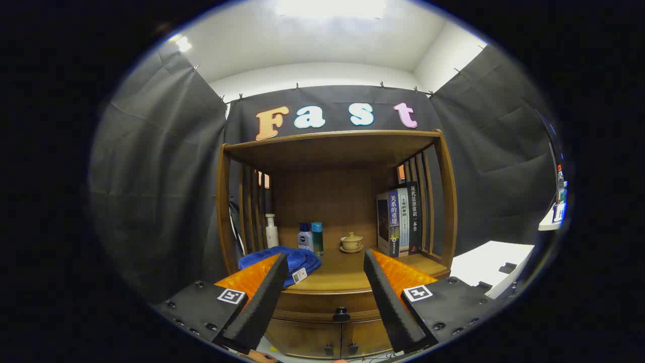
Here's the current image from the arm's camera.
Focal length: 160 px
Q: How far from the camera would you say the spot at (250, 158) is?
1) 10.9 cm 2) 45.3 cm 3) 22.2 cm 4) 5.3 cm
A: 2
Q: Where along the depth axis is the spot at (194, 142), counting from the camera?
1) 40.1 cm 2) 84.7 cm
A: 2
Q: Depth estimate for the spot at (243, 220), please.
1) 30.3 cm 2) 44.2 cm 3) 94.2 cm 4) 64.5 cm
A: 2
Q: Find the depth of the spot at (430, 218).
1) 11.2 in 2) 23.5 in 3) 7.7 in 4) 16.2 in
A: 4
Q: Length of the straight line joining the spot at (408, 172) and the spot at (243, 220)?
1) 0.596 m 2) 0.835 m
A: 1
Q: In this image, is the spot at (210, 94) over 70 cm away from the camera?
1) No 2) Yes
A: 2
